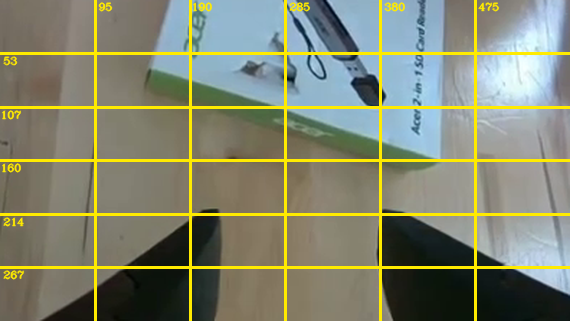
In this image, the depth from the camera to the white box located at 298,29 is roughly 6.8 in.
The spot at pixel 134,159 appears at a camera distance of 6.0 in.
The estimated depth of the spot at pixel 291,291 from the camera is 6.5 in.
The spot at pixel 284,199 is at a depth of 6.7 in.
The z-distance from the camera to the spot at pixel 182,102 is 6.4 in.
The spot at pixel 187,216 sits 6.1 in from the camera.
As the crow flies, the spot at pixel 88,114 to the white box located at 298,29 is 3.1 in.
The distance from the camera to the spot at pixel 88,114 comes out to 5.8 in.
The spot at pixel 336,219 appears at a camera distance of 7.0 in.
